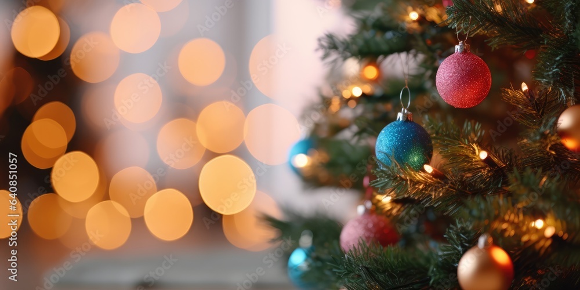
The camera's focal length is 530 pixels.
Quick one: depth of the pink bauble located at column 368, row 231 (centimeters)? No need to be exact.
65 centimeters
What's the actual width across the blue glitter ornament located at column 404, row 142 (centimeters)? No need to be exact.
6 centimeters
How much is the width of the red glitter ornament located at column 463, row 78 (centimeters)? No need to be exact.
6 centimeters
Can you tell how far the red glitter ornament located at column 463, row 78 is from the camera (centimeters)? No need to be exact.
53 centimeters
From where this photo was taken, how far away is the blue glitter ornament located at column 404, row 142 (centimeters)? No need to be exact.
53 centimeters
